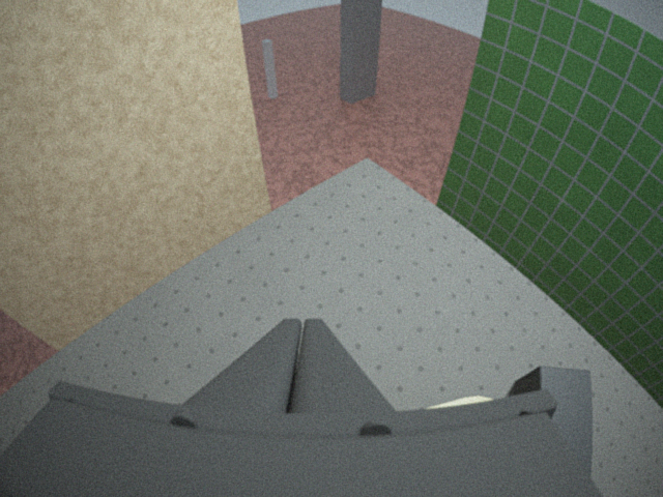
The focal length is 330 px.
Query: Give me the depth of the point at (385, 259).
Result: ~26.2 cm
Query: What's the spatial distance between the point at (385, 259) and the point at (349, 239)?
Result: ~3.4 cm
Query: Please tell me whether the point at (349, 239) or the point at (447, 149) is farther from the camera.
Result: the point at (447, 149)
